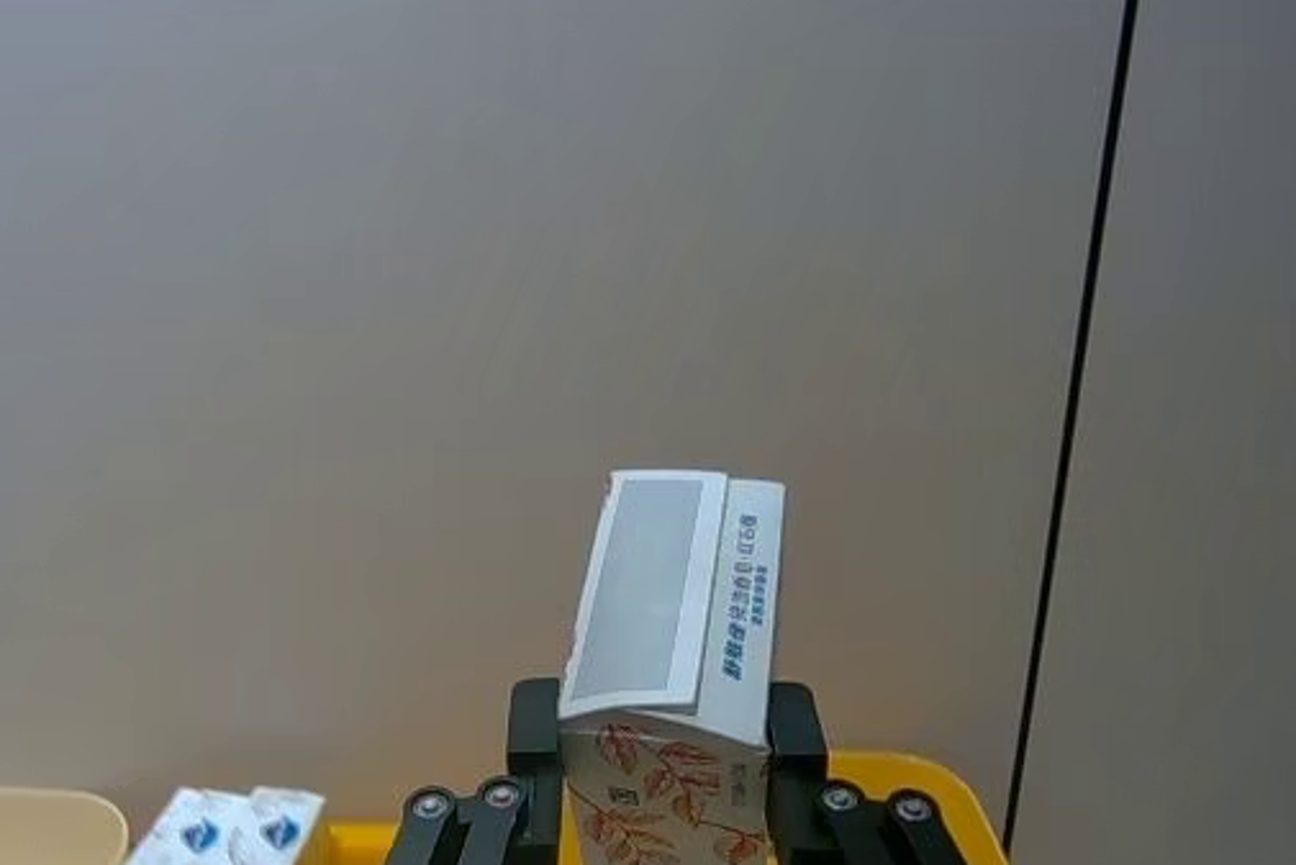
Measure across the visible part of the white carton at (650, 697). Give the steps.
Actual size ≈ 3.2 cm
Edge pixels: (560, 693), (765, 703)
Apparent size = √((765 - 560)² + (703 - 693)²) = 205 px
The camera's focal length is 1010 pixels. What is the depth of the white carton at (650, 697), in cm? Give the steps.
Distance = focal length × actual size / apparent size = 1010 × 3.2 / 205 = 15.8 cm
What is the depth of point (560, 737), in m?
0.160
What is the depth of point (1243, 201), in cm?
34.4
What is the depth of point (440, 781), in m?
0.484
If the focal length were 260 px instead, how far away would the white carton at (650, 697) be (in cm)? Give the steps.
Distance = focal length × actual size / apparent size = 260 × 3.2 / 205 = 4.1 cm
